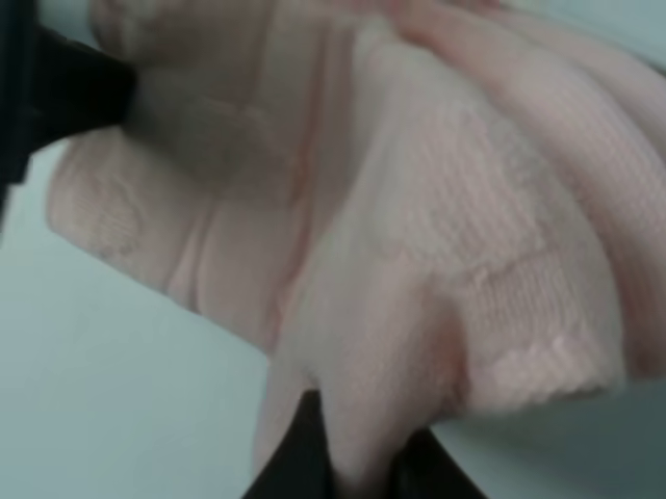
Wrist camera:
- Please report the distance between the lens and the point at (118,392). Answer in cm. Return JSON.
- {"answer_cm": 26.1}
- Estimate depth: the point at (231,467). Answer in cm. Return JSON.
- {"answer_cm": 24.3}
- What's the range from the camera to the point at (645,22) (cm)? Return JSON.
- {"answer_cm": 15.9}
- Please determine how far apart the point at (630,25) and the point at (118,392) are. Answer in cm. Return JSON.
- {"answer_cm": 22.3}
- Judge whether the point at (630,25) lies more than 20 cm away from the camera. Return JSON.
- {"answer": false}
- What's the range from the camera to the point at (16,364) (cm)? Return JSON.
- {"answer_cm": 28.3}
